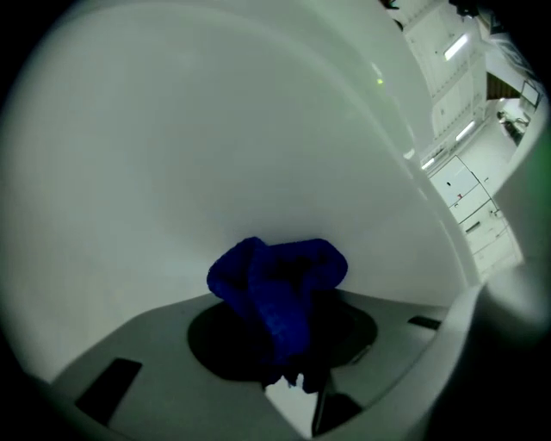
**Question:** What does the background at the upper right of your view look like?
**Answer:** It looks like a bright indoor room with white cabinets and strip lights.

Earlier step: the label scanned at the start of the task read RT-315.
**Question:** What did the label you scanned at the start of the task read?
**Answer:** It read RT-315.

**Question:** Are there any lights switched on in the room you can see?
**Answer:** Yes, there are lit strip lights.

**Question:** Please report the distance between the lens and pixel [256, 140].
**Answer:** Approximately 3.3 in

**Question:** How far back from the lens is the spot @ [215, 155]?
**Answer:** Approximately 3.3 in

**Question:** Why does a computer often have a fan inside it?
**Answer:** A fan moves air over the hot parts to keep them from overheating.

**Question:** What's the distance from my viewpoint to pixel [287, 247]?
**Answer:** Approximately 4.0 in

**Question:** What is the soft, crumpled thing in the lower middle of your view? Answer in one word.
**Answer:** Cloth

